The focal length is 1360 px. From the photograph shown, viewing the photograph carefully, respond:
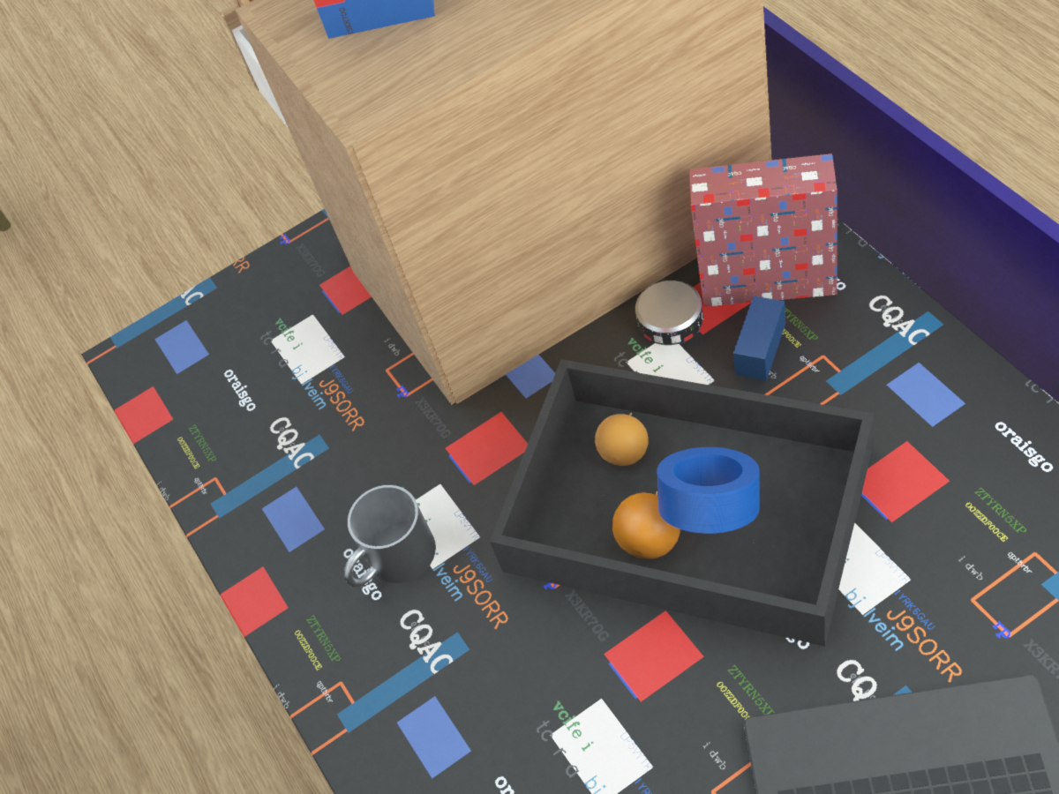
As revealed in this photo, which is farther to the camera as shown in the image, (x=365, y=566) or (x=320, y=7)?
(x=365, y=566)

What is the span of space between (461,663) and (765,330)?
0.547 m

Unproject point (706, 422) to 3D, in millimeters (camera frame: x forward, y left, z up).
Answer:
(1654, -216, -31)

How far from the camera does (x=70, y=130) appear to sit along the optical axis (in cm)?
316.8

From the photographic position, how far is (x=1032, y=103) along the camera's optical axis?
2.669 metres

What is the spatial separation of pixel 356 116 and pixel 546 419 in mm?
434

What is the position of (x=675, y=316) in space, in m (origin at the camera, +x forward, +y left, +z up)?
(1.722, -0.185, 0.102)

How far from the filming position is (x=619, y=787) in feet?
4.684

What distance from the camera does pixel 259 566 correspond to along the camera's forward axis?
166.5 centimetres

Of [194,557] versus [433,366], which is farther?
[194,557]

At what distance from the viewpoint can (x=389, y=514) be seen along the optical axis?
164.2cm

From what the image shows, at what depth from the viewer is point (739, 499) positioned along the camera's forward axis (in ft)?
4.759

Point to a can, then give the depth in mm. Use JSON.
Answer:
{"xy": [669, 312], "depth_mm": 1727}

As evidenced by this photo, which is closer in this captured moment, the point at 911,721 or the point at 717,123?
the point at 911,721

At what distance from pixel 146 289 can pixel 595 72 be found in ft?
5.270

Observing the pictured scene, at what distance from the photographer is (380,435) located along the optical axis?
174.5 centimetres

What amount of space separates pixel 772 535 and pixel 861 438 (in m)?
0.150

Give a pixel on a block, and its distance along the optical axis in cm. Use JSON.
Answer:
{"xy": [759, 338], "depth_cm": 166.3}

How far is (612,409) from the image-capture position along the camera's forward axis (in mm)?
1697
